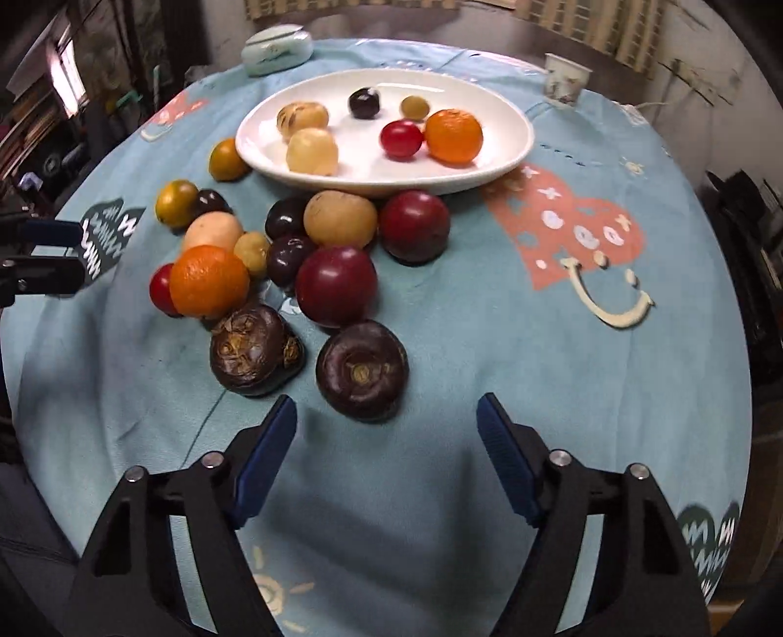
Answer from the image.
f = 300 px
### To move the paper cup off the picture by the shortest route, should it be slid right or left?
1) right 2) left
1) right

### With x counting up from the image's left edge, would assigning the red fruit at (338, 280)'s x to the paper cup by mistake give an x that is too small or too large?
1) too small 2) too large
1) too small

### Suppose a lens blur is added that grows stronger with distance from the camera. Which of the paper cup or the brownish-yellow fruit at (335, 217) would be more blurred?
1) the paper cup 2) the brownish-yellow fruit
1) the paper cup

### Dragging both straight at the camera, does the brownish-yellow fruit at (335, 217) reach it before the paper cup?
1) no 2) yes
2) yes

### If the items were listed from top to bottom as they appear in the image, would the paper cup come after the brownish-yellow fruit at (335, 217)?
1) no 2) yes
1) no

